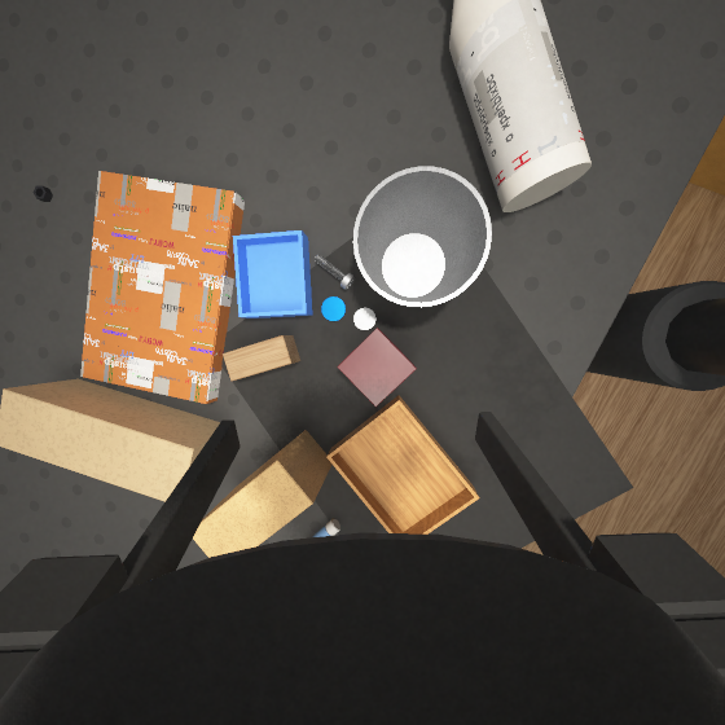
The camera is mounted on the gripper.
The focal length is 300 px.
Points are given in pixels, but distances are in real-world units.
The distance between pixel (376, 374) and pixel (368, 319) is 2.6 in.
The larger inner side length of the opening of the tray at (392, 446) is 4.2 in.
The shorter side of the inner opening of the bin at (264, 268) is 2.3 in.
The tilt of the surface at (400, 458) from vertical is 90°.
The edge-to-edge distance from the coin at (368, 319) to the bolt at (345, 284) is 0.8 in.
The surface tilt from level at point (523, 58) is 8°.
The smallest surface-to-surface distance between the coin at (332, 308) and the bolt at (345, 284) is 0.4 in.
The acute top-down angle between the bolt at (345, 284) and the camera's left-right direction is 38°.
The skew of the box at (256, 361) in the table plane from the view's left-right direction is 17°.
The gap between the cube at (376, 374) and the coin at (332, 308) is 1.3 in.
